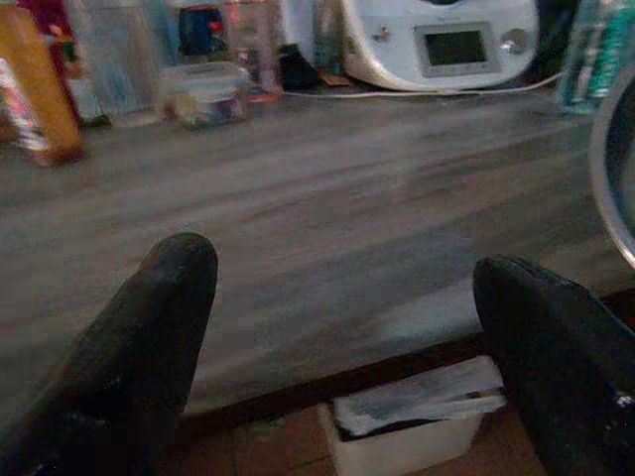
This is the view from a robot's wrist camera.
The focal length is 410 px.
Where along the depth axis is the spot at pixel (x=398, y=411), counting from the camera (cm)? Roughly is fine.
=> 65
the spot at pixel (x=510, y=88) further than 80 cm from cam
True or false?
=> False
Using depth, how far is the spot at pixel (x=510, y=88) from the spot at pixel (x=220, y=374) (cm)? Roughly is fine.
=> 56
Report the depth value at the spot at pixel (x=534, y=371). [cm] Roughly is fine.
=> 8
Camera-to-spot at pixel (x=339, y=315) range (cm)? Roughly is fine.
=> 21
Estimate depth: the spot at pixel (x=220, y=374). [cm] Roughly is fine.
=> 19
